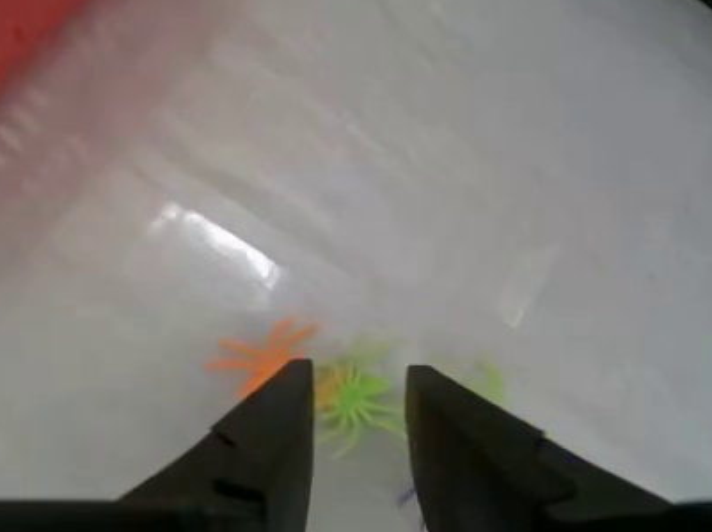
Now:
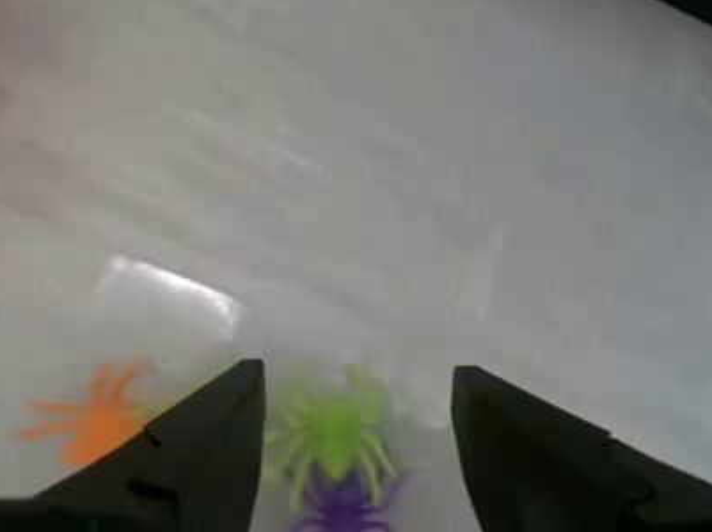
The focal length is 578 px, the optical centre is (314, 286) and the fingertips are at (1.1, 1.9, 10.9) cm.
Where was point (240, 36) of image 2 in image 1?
[408, 40]
